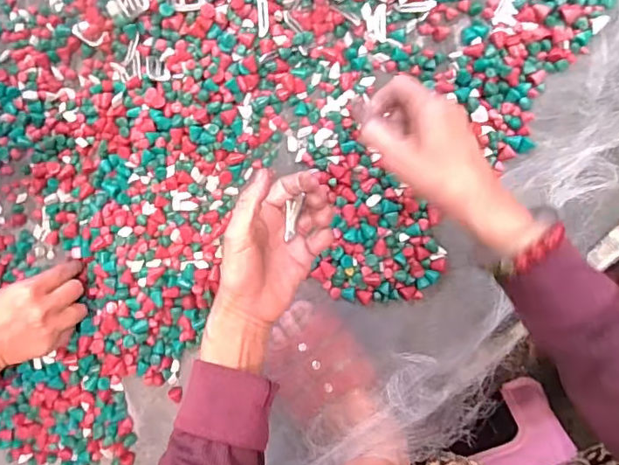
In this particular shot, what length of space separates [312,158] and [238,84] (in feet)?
0.353

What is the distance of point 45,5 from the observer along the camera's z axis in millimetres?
501

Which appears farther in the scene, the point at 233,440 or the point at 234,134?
the point at 234,134

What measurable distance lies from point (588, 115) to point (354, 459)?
377mm

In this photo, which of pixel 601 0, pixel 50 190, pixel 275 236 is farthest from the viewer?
pixel 50 190

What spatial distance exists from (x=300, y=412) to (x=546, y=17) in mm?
451

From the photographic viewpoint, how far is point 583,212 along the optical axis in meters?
0.472

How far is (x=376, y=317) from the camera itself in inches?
20.33

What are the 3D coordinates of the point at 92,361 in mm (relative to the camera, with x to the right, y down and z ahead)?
(-236, 137, 530)

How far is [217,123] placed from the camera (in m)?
0.486

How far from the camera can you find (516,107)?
479mm

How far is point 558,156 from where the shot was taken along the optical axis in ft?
1.550

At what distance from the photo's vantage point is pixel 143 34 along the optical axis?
48.3 centimetres

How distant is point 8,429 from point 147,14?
49.0 cm

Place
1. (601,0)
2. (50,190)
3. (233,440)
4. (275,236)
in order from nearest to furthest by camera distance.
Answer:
(233,440) < (275,236) < (601,0) < (50,190)

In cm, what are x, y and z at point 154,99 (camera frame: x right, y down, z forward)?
(-16.3, -14.0, 48.5)

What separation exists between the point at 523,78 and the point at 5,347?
22.26 inches

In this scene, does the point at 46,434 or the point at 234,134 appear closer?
the point at 234,134

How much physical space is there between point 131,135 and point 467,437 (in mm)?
429

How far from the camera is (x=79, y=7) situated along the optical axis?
48.3 cm

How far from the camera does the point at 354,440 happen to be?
44.7cm

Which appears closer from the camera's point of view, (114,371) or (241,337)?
(241,337)

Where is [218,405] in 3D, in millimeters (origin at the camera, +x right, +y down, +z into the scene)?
(-69, 125, 374)
